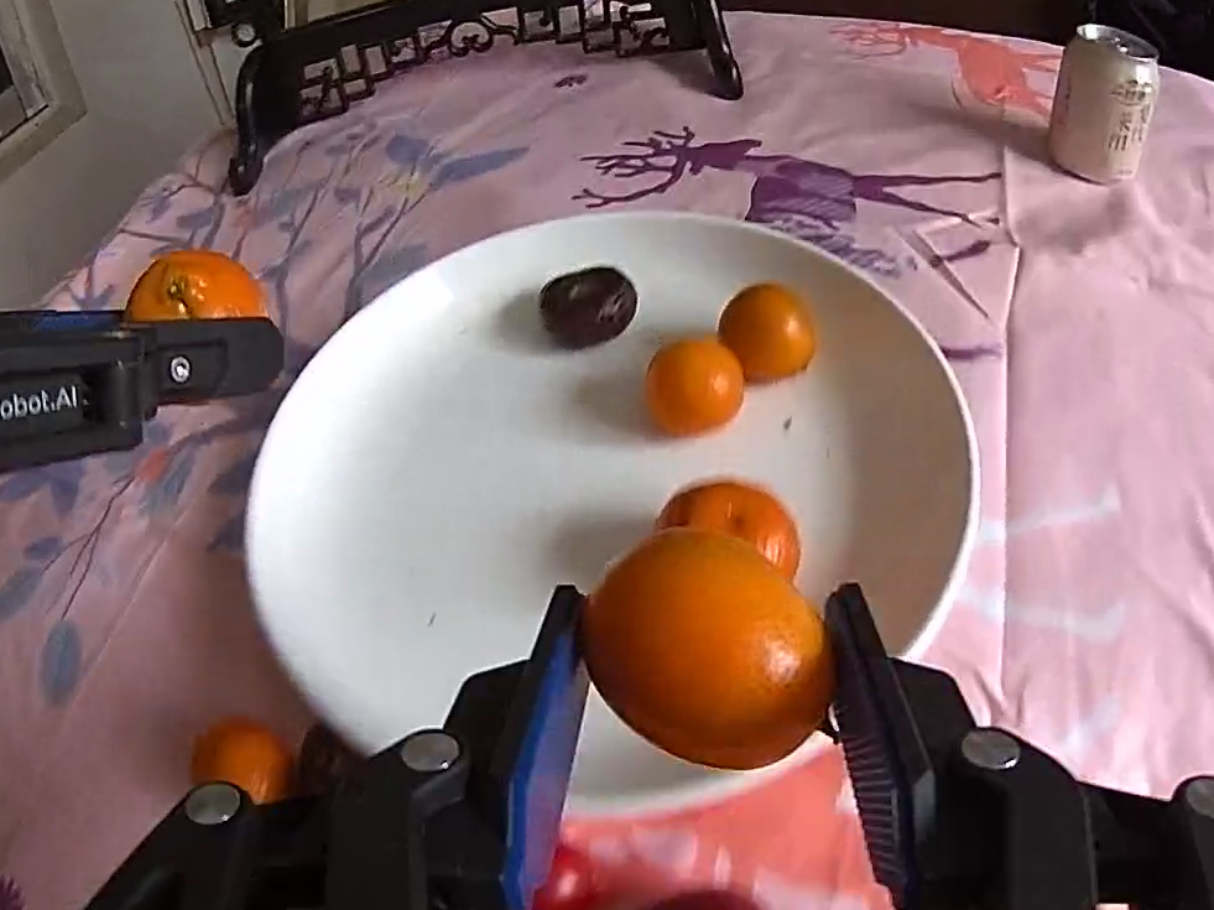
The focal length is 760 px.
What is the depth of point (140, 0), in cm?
94.8
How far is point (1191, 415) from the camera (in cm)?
28.3
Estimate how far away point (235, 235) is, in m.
0.431
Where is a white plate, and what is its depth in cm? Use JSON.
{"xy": [452, 463], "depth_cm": 28.0}
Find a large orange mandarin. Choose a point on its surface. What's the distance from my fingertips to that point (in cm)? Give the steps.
Where the fingertips would meet: pixel (720, 625), depth: about 12.9 cm
Large orange mandarin: pixel (707, 648), depth: about 10.2 cm
Forward = object depth - fingertip depth = 10.2 - 12.9 = -2.7 cm
Right of the fingertips: about -0.2 cm
Down from the fingertips: about -0.4 cm
Total distance = sqrt(forward^2 + right^2 + down^2) = sqrt((-2.7)^2 + (-0.2)^2 + (-0.4)^2) = 2.7 cm
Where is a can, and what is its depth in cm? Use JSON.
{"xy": [1105, 100], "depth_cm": 38.0}
